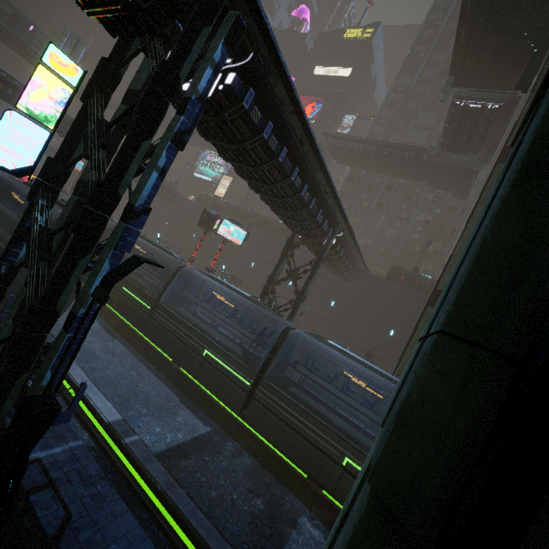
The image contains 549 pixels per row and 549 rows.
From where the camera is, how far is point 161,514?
780 centimetres

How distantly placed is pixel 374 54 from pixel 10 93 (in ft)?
186

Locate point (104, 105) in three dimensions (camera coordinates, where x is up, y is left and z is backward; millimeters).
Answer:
(4660, 4684, -7551)

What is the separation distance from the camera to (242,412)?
47.3ft

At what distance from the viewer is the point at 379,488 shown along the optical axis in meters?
1.40

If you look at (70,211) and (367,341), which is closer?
(70,211)

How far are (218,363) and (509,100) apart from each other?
31.6m

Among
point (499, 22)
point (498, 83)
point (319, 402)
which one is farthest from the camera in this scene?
point (498, 83)

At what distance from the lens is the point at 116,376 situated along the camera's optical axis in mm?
13320

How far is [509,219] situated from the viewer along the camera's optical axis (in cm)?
144

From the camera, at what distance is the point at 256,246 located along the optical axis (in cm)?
3631

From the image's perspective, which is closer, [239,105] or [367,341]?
[239,105]

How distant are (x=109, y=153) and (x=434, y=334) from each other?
9.57 meters

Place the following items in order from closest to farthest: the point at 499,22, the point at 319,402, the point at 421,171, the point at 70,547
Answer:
the point at 70,547
the point at 319,402
the point at 499,22
the point at 421,171

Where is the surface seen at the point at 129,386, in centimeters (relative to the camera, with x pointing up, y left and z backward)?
(-532, 691, -1304)

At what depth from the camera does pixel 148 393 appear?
43.5 ft

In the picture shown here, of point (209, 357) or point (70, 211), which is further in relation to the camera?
point (209, 357)

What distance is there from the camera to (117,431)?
9.17 m

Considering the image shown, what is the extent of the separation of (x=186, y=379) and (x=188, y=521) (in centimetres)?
930

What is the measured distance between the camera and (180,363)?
1562 cm

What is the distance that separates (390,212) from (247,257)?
21.9m

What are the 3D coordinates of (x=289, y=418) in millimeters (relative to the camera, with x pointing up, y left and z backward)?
(-6408, -669, -12242)

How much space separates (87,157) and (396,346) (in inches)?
1109
